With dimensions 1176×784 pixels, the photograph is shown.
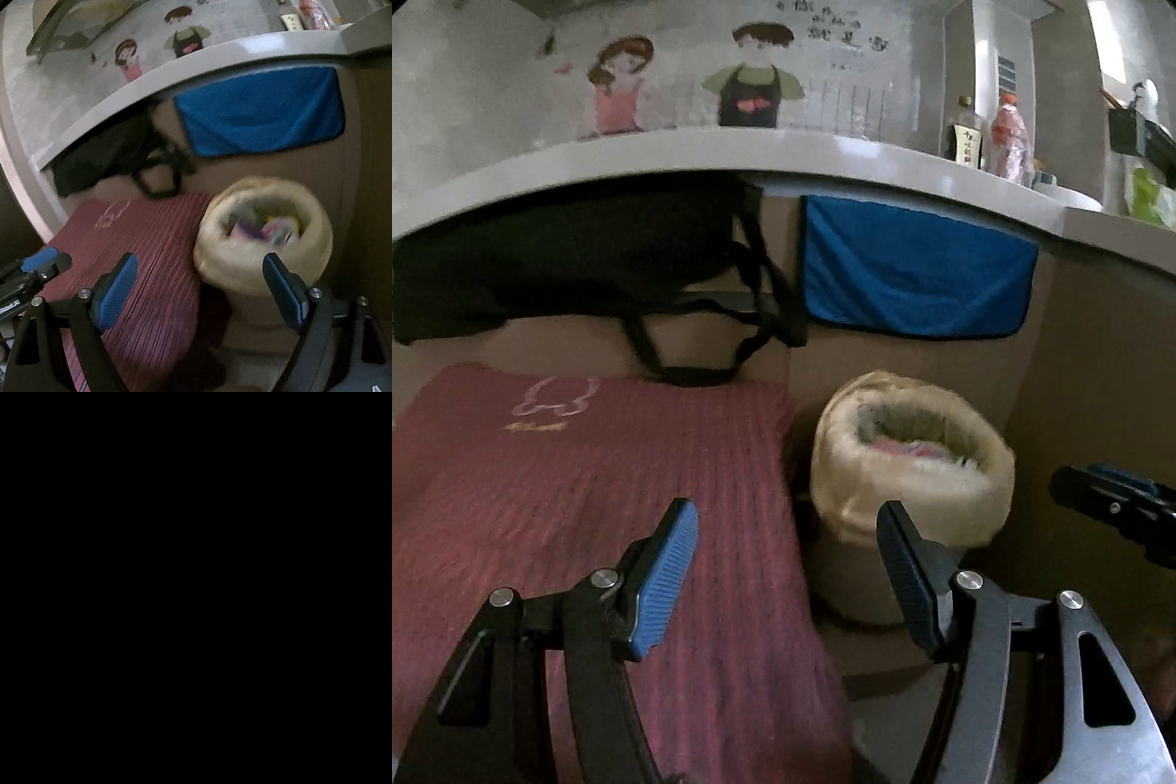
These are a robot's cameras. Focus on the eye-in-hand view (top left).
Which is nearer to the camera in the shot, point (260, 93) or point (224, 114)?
point (260, 93)

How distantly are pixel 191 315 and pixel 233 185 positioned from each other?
30.9 cm

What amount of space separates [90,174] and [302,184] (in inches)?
26.92

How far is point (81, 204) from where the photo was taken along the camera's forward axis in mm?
707

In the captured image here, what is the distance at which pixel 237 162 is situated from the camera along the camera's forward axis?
41.9 cm

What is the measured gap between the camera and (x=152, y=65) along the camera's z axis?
847 millimetres

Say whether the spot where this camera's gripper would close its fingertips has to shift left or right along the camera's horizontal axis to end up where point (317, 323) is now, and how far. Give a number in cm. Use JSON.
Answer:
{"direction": "right", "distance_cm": 4.3}

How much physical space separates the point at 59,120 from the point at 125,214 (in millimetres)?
936

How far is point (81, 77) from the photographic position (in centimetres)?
98.7

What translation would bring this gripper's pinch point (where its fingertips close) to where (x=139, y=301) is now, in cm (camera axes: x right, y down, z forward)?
(-9.8, 13.1, 13.3)

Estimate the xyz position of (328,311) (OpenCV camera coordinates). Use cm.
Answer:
(5.5, 4.7, 5.0)

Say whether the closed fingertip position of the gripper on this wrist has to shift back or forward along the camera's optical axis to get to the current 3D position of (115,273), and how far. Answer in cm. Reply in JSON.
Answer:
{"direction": "back", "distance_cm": 4.1}

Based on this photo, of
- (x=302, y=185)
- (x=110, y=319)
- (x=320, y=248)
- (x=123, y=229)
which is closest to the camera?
(x=110, y=319)

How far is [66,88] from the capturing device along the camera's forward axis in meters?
0.90

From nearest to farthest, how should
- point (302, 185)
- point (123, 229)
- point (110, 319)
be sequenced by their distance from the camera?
point (110, 319)
point (302, 185)
point (123, 229)

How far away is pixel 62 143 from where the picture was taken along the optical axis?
1.861ft

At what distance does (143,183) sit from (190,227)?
8.96 inches

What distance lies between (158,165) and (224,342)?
51.7 centimetres

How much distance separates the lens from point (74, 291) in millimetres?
299

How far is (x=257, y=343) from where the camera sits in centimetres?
33.4

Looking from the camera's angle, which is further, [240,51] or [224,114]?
[224,114]

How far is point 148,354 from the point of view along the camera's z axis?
0.676 ft

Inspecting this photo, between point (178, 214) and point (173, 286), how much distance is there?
176 mm

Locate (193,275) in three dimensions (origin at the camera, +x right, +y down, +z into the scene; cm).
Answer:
(-0.6, 17.3, 37.7)

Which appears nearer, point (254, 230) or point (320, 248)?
point (320, 248)

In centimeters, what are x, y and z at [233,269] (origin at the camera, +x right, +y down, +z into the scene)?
(5.6, 11.0, 26.2)

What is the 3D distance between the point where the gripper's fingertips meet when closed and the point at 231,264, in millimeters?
157
